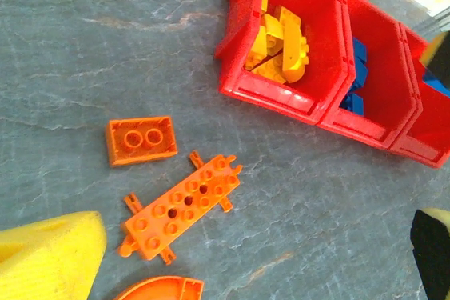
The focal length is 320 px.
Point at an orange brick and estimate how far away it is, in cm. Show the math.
Pixel: (136, 140)
Edges: (107, 144), (173, 133)
Size in pixels = sqrt((173 - 107)**2 + (144 - 133)**2) = 67 px
Actual size ~ 5.0 cm
Distance = focal length * actual size / size in pixels = 320 * 5.0 / 67 = 23.9 cm
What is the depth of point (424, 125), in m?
0.483
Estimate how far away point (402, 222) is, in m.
0.411
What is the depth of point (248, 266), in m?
0.273
